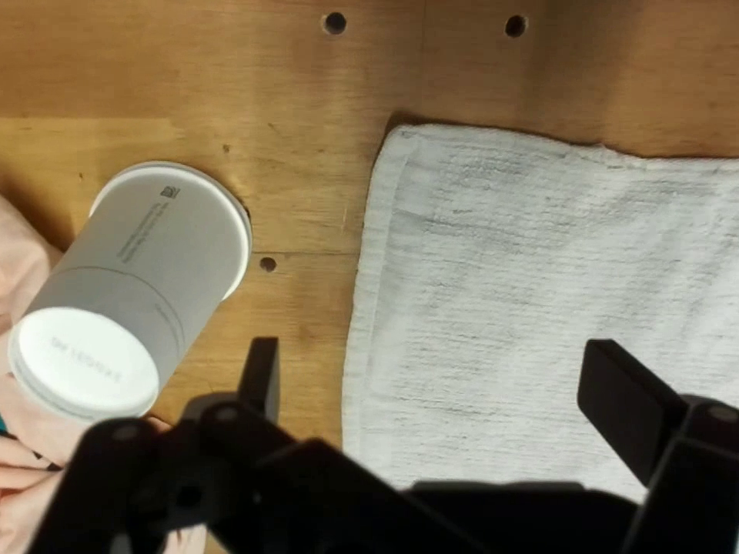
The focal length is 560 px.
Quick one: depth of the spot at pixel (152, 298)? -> 22.4 cm
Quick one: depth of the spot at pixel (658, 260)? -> 31.5 cm
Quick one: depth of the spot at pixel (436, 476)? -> 40.5 cm
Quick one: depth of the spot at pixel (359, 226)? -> 31.1 cm
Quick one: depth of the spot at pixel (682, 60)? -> 26.5 cm
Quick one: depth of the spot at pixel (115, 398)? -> 22.5 cm
